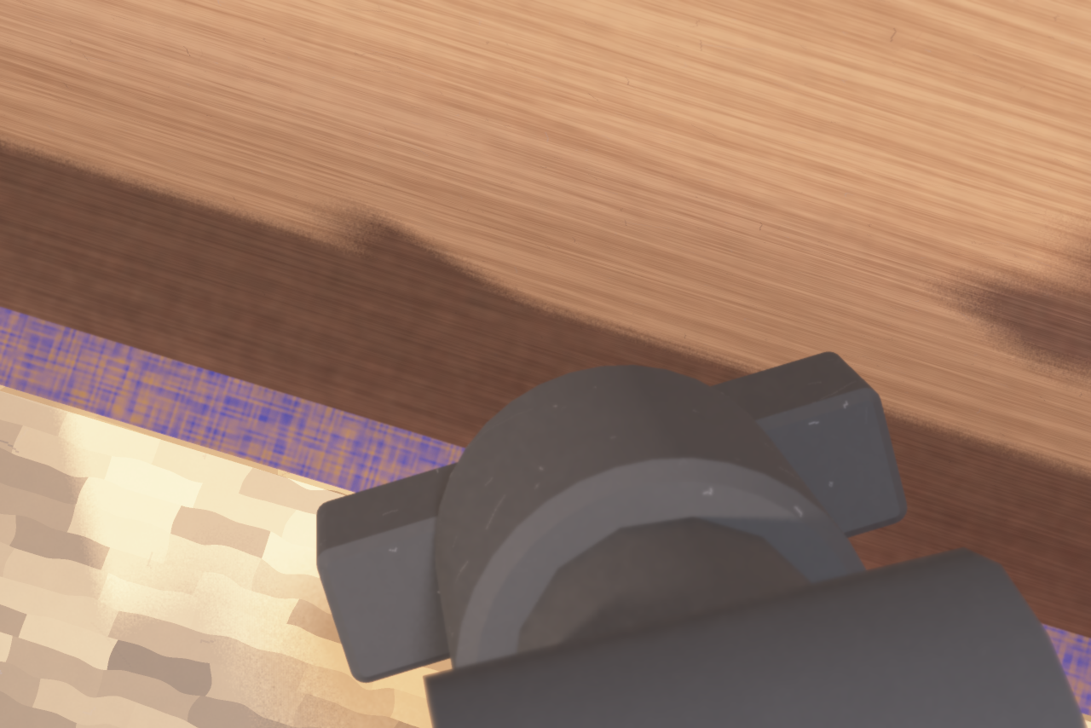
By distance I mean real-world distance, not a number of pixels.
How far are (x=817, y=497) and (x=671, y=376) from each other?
0.04m

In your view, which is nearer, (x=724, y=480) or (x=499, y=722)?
(x=499, y=722)

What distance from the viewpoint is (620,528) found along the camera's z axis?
0.34 m

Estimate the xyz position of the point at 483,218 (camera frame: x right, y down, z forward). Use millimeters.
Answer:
(-23, -54, 808)

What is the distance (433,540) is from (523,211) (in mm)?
375

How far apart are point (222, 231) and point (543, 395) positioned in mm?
593

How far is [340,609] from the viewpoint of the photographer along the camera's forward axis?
41.7 cm

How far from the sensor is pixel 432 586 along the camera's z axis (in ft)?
1.37

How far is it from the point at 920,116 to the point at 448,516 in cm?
22.4

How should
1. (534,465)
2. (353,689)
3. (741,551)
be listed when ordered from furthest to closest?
(353,689), (534,465), (741,551)

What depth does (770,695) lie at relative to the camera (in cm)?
26.1

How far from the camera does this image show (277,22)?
64.8cm

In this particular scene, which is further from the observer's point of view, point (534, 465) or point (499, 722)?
point (534, 465)

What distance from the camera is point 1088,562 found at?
1.15 metres

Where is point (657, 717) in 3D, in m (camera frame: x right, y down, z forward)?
(0.013, 0.042, 0.260)

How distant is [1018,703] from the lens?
258mm

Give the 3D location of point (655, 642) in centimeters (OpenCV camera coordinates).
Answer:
(1.4, 3.5, 27.5)

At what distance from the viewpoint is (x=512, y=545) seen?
1.133 feet

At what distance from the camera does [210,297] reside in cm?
114.9

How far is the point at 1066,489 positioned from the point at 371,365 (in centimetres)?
40.8

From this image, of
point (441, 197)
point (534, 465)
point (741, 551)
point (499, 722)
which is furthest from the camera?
point (441, 197)

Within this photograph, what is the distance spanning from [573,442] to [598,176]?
0.35 meters

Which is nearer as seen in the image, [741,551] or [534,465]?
[741,551]
